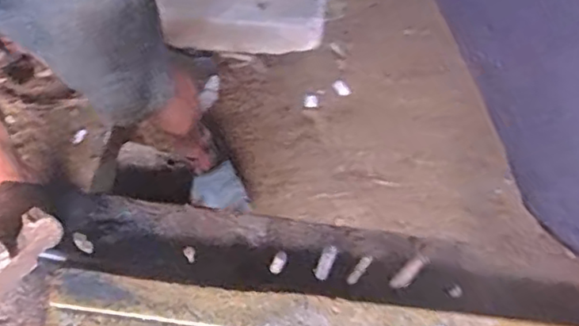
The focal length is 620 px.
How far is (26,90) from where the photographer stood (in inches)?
53.10

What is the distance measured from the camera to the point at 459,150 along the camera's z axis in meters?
1.371

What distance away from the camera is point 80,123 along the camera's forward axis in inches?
51.98

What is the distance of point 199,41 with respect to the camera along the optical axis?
1459 mm

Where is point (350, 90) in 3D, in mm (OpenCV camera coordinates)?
(129, -157, 1428)

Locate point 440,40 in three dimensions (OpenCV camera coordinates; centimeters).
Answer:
(33.8, -27.2, 150.5)

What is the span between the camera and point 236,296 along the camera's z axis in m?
0.351

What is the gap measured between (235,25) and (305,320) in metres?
1.160

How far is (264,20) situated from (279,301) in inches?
44.67

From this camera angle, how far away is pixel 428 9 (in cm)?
157.1

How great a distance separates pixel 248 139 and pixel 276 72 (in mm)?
159

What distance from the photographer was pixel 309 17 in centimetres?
140.6

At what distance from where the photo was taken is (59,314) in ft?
1.094

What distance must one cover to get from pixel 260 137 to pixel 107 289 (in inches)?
42.87

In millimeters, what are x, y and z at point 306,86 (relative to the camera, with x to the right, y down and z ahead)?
(31, -166, 1409)

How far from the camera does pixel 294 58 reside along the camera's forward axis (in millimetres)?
1425

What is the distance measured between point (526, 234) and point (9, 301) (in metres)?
1.121
